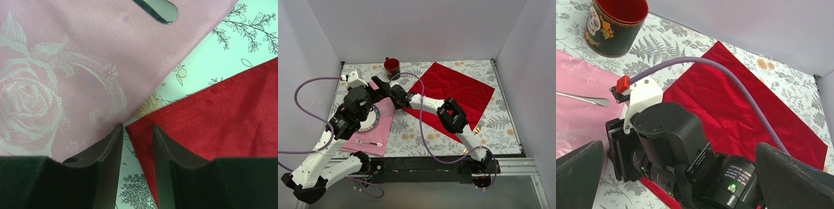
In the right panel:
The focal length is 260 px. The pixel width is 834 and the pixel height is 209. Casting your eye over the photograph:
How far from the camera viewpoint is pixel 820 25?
2.520ft

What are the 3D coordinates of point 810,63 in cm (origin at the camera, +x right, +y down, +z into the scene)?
(39.4, -13.7, 91.8)

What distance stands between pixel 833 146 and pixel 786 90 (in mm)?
233

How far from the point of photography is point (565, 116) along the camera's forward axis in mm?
449

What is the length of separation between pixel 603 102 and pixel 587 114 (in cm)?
4.2

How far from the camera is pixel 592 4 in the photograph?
471mm

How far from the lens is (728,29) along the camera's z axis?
76.0 cm

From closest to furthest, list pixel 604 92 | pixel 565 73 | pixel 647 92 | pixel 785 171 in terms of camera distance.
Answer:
pixel 785 171, pixel 647 92, pixel 565 73, pixel 604 92

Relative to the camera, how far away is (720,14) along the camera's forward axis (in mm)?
715

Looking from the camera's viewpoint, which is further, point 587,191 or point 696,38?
point 696,38

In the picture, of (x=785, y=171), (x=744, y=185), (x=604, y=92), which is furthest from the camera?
(x=604, y=92)

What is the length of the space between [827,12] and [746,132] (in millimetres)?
394

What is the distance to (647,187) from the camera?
475 mm

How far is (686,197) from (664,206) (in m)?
0.220

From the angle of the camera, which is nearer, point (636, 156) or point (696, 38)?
point (636, 156)

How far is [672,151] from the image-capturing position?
274 millimetres

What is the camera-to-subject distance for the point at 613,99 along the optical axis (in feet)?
1.679

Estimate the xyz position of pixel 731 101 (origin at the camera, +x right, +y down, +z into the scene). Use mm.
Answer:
(93, -7, 684)

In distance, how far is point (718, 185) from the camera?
27.0 centimetres

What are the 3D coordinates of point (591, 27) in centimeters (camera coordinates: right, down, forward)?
(-20.0, -14.8, 50.3)

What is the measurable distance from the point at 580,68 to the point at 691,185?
34.7 centimetres

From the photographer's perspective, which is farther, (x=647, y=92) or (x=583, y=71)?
(x=583, y=71)

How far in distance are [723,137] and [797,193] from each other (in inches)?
20.70
